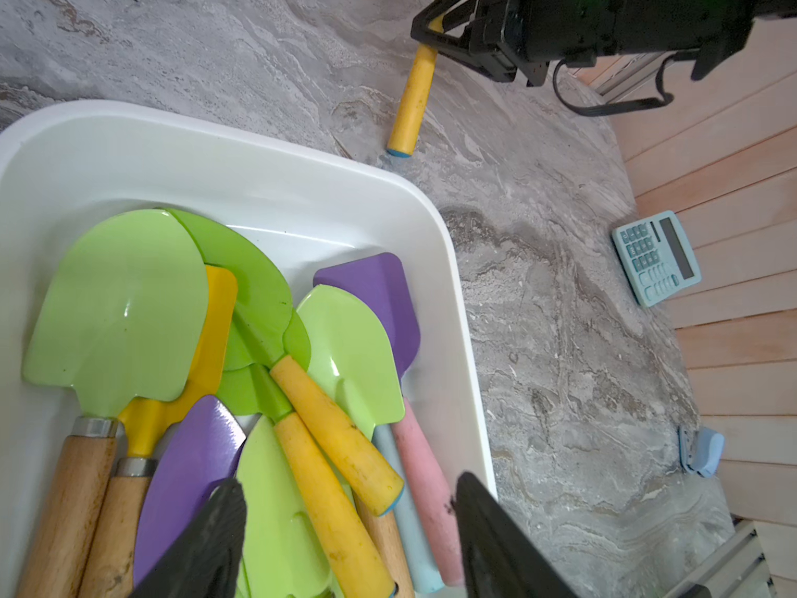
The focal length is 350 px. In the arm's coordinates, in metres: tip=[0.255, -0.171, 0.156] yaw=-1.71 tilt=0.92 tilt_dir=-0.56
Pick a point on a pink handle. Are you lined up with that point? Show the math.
Pink handle: pixel (426, 479)
Going straight down, the gripper lands at: (243, 457)
Offset right in the image ≈ 0.105 m
Offset up in the image ≈ -0.013 m
Image right, in the arm's axes = (cos(yaw), sin(yaw)) = (cos(-1.71), sin(-1.71)) = (-0.139, -0.990)
Image up, in the arm's axes = (-sin(yaw), cos(yaw)) = (0.990, -0.139)
Move = offset right × image right + offset up × image up = 0.105 × (-0.139, -0.990) + (-0.013) × (0.990, -0.139) = (-0.027, -0.102) m
Target = tip + move = (0.255, -0.171) + (-0.027, -0.102) = (0.228, -0.273) m
Length of the move = √((-0.027)² + (-0.102)²) = 0.106 m
Lined up (within 0.02 m)? 0.106 ≥ 0.02, so no
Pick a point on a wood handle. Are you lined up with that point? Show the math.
Wood handle: pixel (62, 542)
Going straight down, the gripper lands at: (243, 457)
Offset right in the image ≈ -0.076 m
Offset up in the image ≈ -0.028 m
Image right, in the arm's axes = (cos(yaw), sin(yaw)) = (cos(-1.71), sin(-1.71)) = (-0.139, -0.990)
Image up, in the arm's axes = (-sin(yaw), cos(yaw)) = (0.990, -0.139)
Move = offset right × image right + offset up × image up = -0.076 × (-0.139, -0.990) + (-0.028) × (0.990, -0.139) = (-0.017, 0.079) m
Target = tip + move = (0.255, -0.171) + (-0.017, 0.079) = (0.238, -0.092) m
Length of the move = √((-0.017)² + 0.079²) = 0.081 m
Lined up (within 0.02 m)? 0.081 ≥ 0.02, so no
